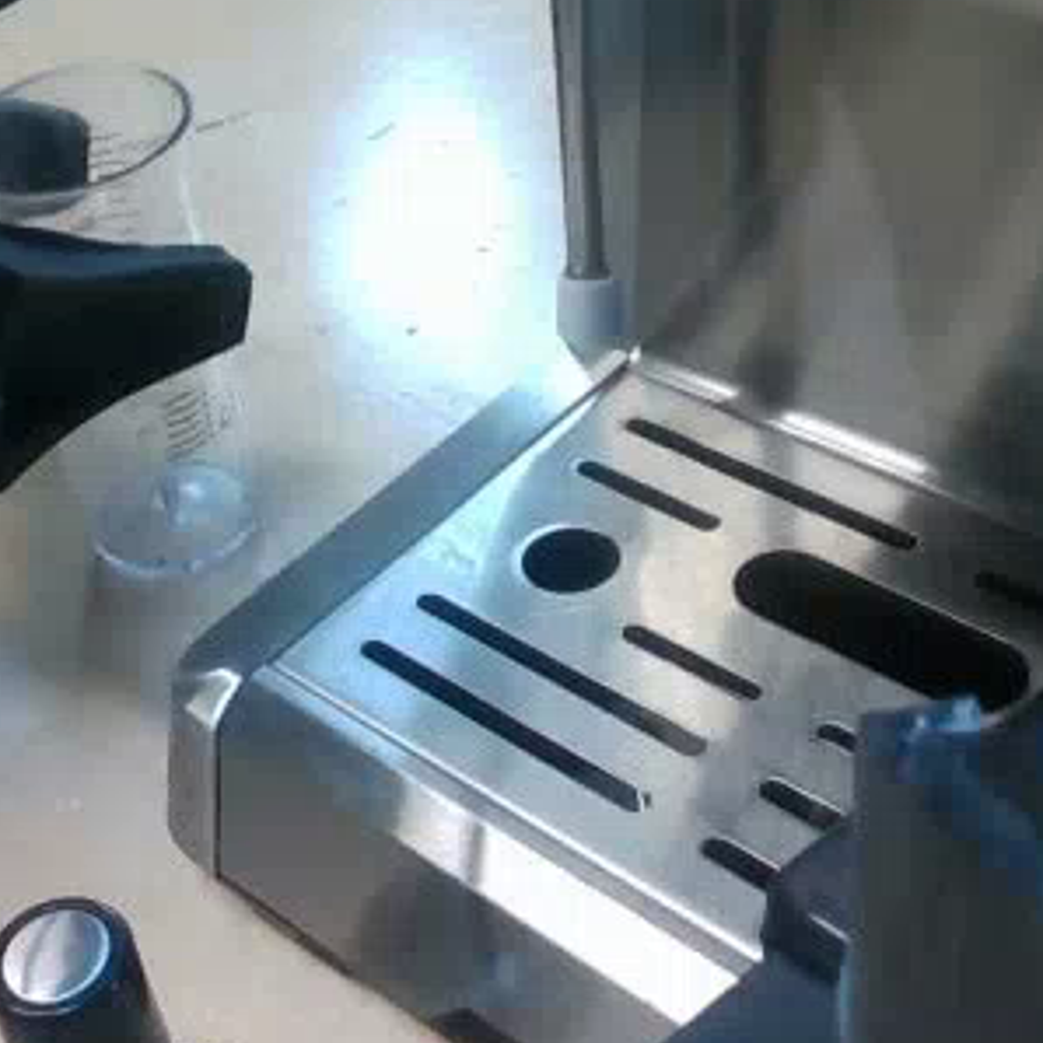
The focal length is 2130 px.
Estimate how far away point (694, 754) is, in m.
0.37
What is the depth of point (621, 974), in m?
0.34
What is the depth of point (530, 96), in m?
0.66
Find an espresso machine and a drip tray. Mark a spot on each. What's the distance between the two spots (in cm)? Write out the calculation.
Espresso machine: at (848, 635), depth ≈ 38.4 cm
Drip tray: at (519, 775), depth ≈ 36.9 cm
Offset across the image ≈ 6.5 cm
Depth offset = 38.4 - 36.9 = 1.5 cm
Straight-line distance = √(offset across the image² + depth offset²) = √(6.5² + 1.5²) = 6.7 cm
